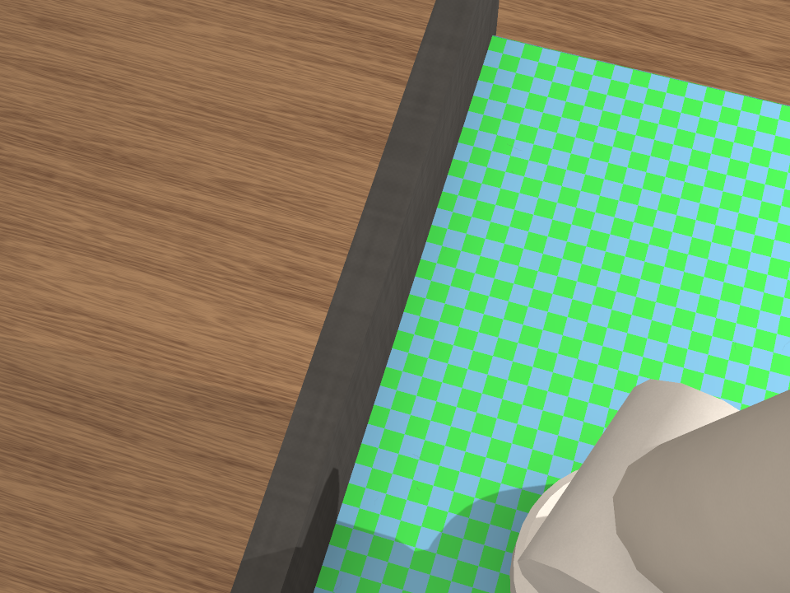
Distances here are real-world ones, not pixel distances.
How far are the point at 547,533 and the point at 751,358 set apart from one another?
22.9 cm

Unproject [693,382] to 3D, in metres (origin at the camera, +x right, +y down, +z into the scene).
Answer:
(0.158, 0.045, 0.641)

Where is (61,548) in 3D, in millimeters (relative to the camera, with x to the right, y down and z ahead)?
(-424, 320, 1543)

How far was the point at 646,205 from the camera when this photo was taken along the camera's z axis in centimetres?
68.2

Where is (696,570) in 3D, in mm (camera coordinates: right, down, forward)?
(98, 89, 393)

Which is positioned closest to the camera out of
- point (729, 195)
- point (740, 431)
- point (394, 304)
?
point (740, 431)

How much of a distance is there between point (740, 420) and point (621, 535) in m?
0.095

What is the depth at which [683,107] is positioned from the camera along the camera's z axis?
2.316 ft

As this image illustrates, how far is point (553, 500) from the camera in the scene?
1.912ft

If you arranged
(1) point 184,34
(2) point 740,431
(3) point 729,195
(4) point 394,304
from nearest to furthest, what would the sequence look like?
(2) point 740,431
(4) point 394,304
(3) point 729,195
(1) point 184,34

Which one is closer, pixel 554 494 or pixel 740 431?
pixel 740 431

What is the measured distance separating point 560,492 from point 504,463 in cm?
4.9

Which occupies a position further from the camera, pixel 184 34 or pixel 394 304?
pixel 184 34

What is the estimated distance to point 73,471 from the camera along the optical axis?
1.581 meters

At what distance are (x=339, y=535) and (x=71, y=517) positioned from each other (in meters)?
1.033

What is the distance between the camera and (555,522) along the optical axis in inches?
18.45

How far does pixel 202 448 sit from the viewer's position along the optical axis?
1589mm

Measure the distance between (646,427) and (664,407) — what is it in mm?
11

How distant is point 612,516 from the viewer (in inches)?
17.81

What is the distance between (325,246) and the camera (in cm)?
169.9

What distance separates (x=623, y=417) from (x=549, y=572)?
6.9 centimetres

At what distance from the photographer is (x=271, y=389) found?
1618mm

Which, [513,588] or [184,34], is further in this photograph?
[184,34]
